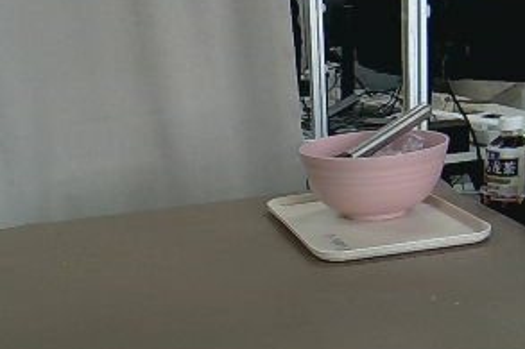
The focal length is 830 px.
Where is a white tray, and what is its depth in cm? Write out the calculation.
Location: (434, 222)
Edge pixels: (287, 226), (489, 229)
Size in pixels = √((489 − 287)² + (229 − 226)²) = 202 px
Actual size ≈ 25.8 cm
Depth = focal length × actual size / size in pixels = 830 × 25.8 / 202 = 106.0 cm
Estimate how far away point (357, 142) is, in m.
1.211
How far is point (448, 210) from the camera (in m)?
1.097
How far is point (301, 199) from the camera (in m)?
1.256
